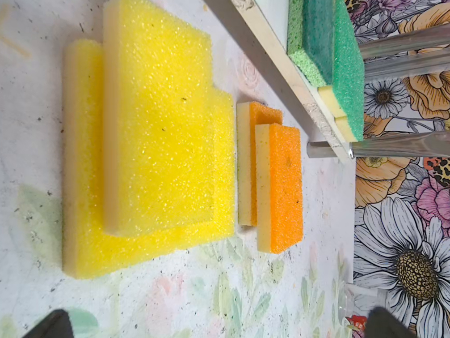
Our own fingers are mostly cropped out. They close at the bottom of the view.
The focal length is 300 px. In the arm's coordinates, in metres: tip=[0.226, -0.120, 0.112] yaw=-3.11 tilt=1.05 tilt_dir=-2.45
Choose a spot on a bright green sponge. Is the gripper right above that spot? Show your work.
Bright green sponge: pixel (342, 95)
Where the gripper would land: (50, 275)
Offset right in the picture ~ 0.267 m
Offset up in the picture ~ 0.136 m
Picture right, in the arm's axes = (cos(yaw), sin(yaw)) = (cos(-3.11), sin(-3.11)) = (-1.000, -0.032)
Picture up, in the arm's axes = (-sin(yaw), cos(yaw)) = (0.032, -1.000)
Move = offset right * picture right + offset up * picture up = 0.267 * (-1.000, -0.032) + 0.136 * (0.032, -1.000) = (-0.263, -0.145) m
Goal = tip + move = (0.226, -0.120) + (-0.263, -0.145) = (-0.037, -0.265) m
Distance to move = sqrt((-0.263)**2 + (-0.145)**2) = 0.300 m
Lined up (within 0.02 m)? 0.300 >= 0.02, so no
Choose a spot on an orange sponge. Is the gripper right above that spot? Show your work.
Orange sponge: pixel (277, 140)
Where the gripper would land: (50, 275)
Offset right in the picture ~ 0.187 m
Offset up in the picture ~ 0.083 m
Picture right, in the arm's axes = (cos(yaw), sin(yaw)) = (cos(-3.11), sin(-3.11)) = (-1.000, -0.032)
Picture up, in the arm's axes = (-sin(yaw), cos(yaw)) = (0.032, -1.000)
Move = offset right * picture right + offset up * picture up = 0.187 * (-1.000, -0.032) + 0.083 * (0.032, -1.000) = (-0.184, -0.089) m
Goal = tip + move = (0.226, -0.120) + (-0.184, -0.089) = (0.042, -0.209) m
Distance to move = sqrt((-0.184)**2 + (-0.089)**2) = 0.204 m
Lined up (within 0.02 m)? 0.204 >= 0.02, so no
